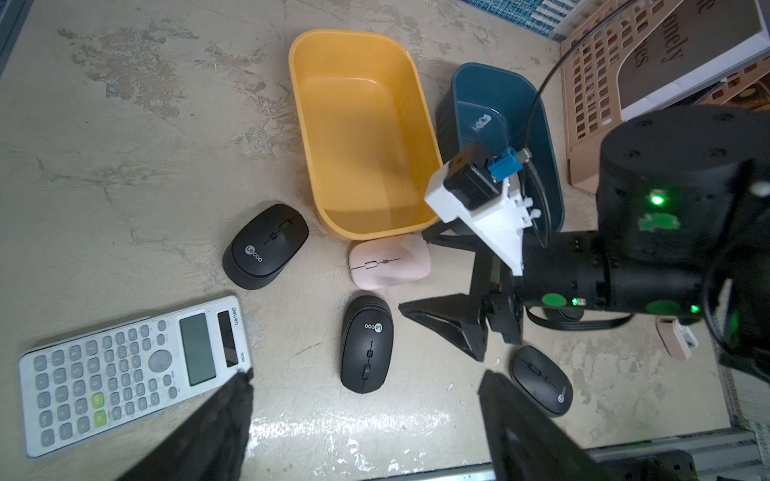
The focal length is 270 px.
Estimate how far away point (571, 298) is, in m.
0.190
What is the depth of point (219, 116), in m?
0.324
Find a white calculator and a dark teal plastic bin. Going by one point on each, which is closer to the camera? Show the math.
White calculator: pixel (97, 379), depth ≈ 23.0 cm
Dark teal plastic bin: pixel (482, 111), depth ≈ 45.5 cm
Comparison: 23.0 < 45.5
Answer: white calculator
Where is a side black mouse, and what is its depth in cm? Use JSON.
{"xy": [541, 378], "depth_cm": 35.8}
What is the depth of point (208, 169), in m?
0.307
